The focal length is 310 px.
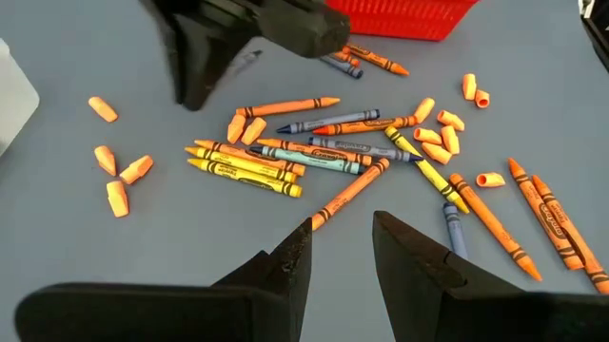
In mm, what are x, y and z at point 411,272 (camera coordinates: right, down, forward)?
(25, 23, 73)

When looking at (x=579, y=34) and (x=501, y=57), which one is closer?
(x=501, y=57)

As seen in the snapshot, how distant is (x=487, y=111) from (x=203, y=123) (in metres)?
0.259

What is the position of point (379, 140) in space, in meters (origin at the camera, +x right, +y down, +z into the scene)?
(0.061, -0.029, 0.264)

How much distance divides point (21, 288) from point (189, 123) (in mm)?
155

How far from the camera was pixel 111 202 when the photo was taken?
21.4 cm

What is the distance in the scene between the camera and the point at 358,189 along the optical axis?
0.759 ft

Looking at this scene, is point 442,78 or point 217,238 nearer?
point 217,238

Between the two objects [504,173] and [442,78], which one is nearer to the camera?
[504,173]

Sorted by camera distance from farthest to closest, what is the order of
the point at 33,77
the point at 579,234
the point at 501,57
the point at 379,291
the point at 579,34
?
the point at 579,34 > the point at 501,57 > the point at 33,77 > the point at 579,234 > the point at 379,291

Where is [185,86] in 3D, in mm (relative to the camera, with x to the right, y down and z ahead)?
(-88, -63, 221)

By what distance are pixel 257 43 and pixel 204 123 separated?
11.3 centimetres

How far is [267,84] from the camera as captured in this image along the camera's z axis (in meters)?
0.289

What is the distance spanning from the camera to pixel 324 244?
0.704 ft

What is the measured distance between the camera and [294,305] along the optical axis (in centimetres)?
6.6

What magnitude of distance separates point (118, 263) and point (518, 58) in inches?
16.36

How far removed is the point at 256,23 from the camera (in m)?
0.175

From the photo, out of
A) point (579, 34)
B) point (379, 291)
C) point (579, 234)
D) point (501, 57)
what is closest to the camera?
point (379, 291)

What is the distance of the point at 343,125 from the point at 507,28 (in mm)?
255

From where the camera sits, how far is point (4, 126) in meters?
0.235

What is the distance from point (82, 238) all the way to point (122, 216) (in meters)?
0.028

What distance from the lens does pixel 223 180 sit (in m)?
0.236

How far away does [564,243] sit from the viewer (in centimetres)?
21.6
